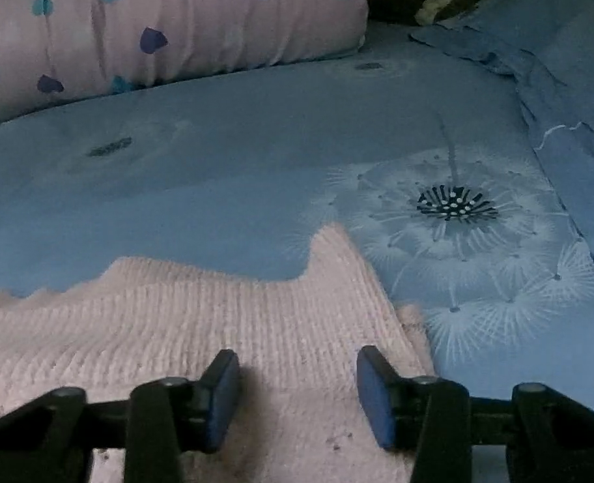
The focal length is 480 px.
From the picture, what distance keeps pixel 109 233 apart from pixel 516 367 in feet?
0.84

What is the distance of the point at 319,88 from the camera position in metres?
0.57

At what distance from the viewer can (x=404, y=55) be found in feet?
2.22

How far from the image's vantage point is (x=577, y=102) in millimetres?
342

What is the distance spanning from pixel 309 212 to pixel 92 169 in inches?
10.63

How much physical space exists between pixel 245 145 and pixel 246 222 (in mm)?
158

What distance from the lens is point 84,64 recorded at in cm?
64.2

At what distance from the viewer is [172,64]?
662mm

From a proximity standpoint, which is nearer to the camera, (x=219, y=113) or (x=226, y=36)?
(x=219, y=113)

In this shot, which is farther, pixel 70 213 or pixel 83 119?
pixel 83 119

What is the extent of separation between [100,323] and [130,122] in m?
0.45

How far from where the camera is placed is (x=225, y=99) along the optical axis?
58.1 centimetres

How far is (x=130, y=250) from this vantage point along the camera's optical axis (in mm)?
285

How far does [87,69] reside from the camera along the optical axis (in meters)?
0.65

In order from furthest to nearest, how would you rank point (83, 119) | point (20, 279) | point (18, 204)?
point (83, 119) > point (18, 204) > point (20, 279)

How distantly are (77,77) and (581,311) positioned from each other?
71.9 centimetres

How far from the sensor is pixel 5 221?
0.37 meters

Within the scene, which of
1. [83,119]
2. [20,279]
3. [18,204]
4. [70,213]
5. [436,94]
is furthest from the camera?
[83,119]

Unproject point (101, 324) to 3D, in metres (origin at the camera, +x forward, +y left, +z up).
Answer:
(0.181, 0.078, -0.033)

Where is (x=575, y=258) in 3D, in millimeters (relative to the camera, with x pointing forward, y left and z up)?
(221, -144, -8)

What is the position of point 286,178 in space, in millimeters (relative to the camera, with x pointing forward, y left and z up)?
(334, 7, 43)

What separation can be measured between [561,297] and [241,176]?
227 mm

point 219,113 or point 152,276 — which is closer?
point 152,276
